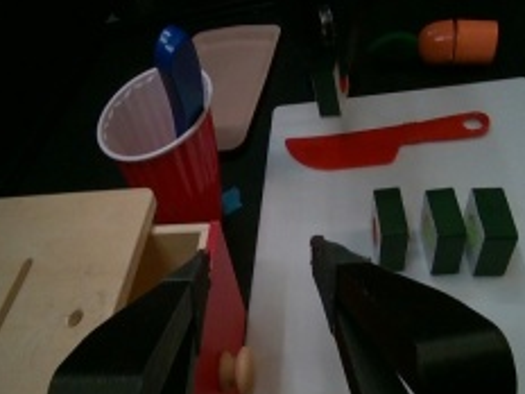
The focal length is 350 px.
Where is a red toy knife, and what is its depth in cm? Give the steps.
Location: (383, 139)
Edge pixels: (292, 158), (489, 128)
Span in pixels = sqrt((489 - 292)^2 + (158 - 128)^2) = 199 px
Real span: about 17.9 cm
Depth = focal length * real span / span in pixels = 350 * 17.9 / 199 = 31.5 cm
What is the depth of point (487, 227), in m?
0.226
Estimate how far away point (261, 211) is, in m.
0.330
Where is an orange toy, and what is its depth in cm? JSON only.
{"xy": [455, 37], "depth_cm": 35.9}
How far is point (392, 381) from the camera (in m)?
0.108
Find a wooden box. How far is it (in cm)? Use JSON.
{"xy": [55, 286], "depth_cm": 20.1}
